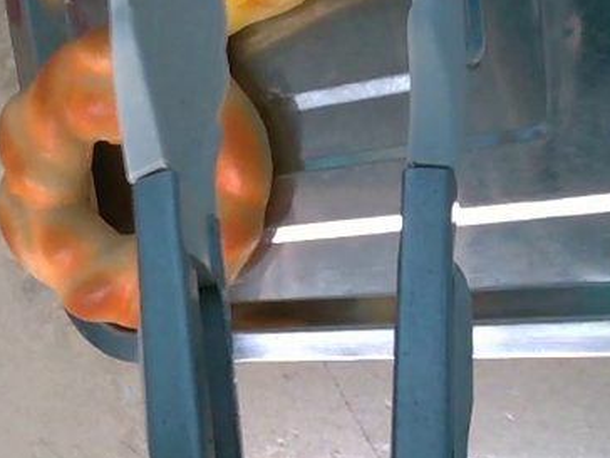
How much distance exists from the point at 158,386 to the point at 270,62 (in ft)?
0.545

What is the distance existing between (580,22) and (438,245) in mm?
138

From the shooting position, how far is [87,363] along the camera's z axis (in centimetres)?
27.8

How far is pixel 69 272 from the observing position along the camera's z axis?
234mm

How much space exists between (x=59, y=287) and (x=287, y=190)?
0.296ft

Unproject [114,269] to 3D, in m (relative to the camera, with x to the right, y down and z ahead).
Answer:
(-0.067, 0.014, 0.230)

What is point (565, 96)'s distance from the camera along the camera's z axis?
7.66 inches

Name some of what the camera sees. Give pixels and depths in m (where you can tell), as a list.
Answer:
- ring donut [46,170]
- tray [573,78]: 0.193 m

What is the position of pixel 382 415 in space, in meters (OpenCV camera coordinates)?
(0.028, 0.066, 0.228)

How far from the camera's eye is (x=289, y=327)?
229 mm

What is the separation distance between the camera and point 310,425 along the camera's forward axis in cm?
24.0

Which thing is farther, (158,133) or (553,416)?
(553,416)

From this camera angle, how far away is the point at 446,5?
0.099 meters

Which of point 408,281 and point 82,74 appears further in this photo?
point 82,74

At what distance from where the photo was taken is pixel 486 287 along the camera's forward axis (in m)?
0.209

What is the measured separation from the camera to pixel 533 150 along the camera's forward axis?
199 mm

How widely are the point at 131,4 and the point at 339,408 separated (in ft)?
0.567
